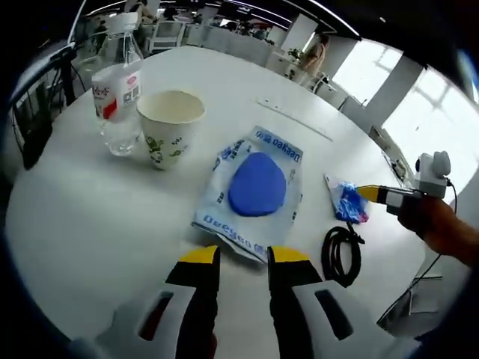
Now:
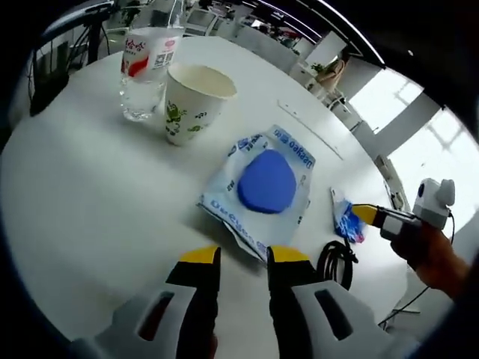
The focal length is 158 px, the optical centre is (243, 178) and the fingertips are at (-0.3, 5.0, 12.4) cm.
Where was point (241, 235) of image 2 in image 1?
[237, 243]
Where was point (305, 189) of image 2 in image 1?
[296, 183]
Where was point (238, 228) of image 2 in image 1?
[233, 237]
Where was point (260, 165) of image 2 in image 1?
[247, 170]
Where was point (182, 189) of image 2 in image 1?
[175, 210]
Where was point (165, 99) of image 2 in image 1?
[143, 131]
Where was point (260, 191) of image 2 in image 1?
[251, 196]
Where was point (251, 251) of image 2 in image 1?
[249, 255]
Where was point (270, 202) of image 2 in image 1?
[262, 204]
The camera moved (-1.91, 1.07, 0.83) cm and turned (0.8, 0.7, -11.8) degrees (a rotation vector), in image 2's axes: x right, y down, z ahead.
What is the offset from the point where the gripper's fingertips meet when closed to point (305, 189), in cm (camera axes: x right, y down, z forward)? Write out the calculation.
Same point in image 1: (296, 183)
Lens distortion: too large to triangulate
Depth ≈ 22.9 cm
Right of the camera ≈ 9.5 cm
Down from the camera ≈ 1.7 cm
From the fingertips = (right, down, depth) - fingertips = (9.5, 1.7, 22.9) - (-0.3, 5.0, 12.4) = (9.8, -3.3, 10.5) cm
Between the fingers? no
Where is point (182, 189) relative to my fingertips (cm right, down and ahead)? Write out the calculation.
Same point in image 1: (175, 210)
Lens distortion: too large to triangulate
Depth ≈ 14.8 cm
Right of the camera ≈ -6.0 cm
Down from the camera ≈ 1.1 cm
From the fingertips = (right, down, depth) - fingertips = (-6.0, 1.1, 14.8) - (-0.3, 5.0, 12.4) = (-5.7, -3.9, 2.4) cm
Between the fingers? no
